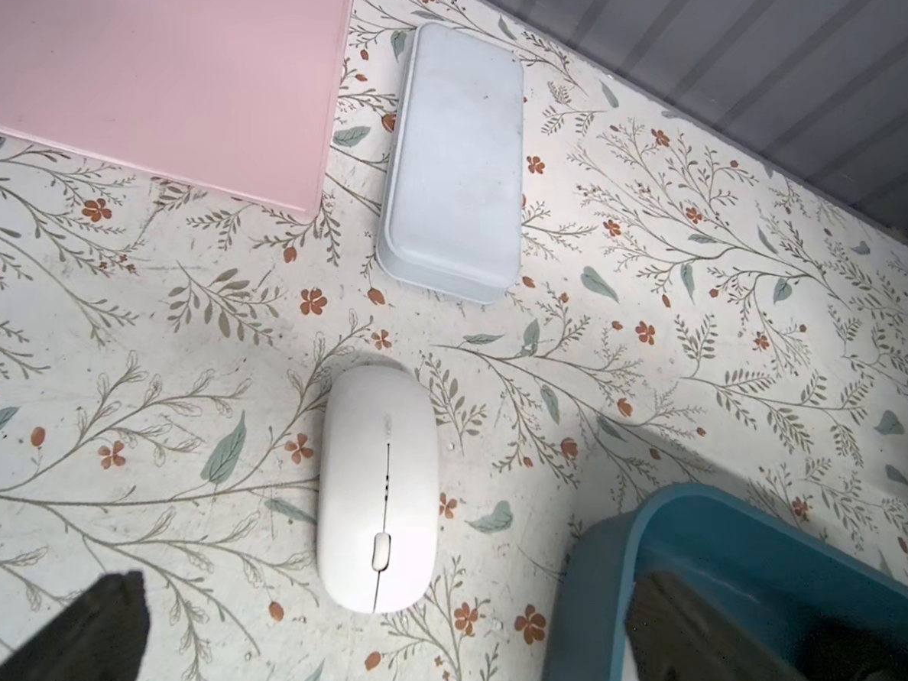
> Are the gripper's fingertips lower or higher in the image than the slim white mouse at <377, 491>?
Lower.
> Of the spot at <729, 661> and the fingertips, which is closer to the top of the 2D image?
The fingertips.
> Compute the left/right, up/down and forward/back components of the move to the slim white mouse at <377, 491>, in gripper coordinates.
Left: 0.2 centimeters, down: 9.2 centimeters, forward: 11.5 centimeters.
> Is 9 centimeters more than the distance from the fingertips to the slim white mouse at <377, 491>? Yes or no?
No.
